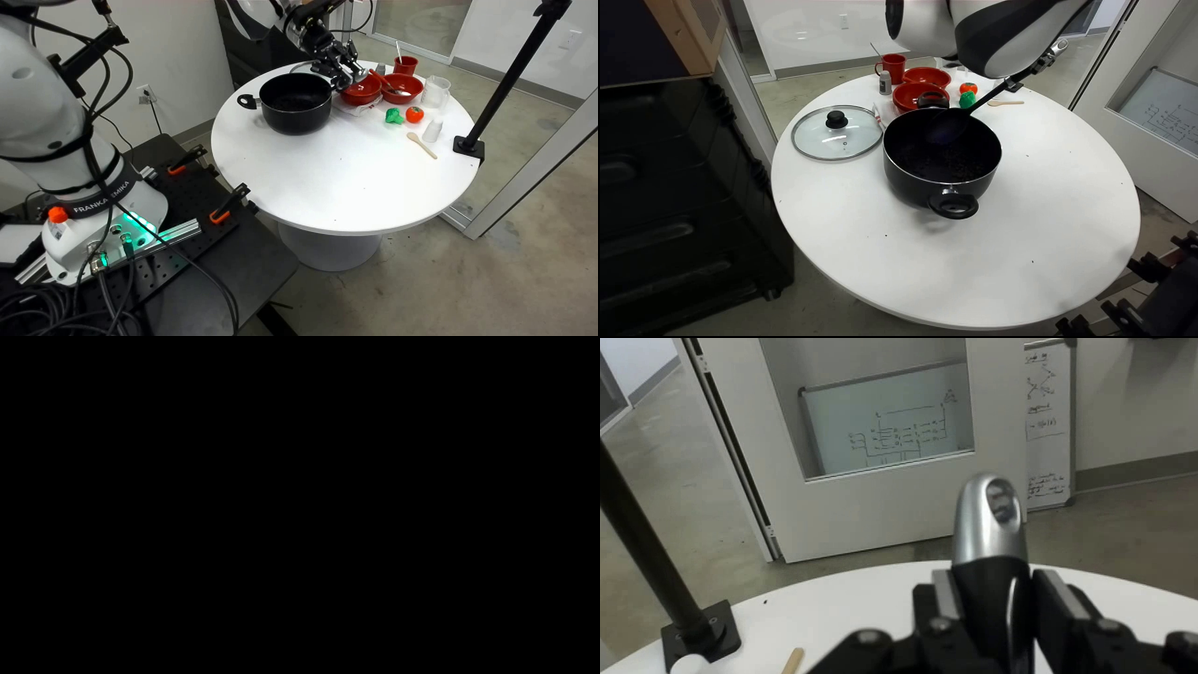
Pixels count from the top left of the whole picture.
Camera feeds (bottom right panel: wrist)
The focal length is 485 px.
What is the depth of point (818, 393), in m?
1.62
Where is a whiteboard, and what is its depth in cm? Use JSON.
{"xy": [886, 419], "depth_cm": 169.6}
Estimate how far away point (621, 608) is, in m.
1.87
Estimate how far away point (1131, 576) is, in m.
1.60
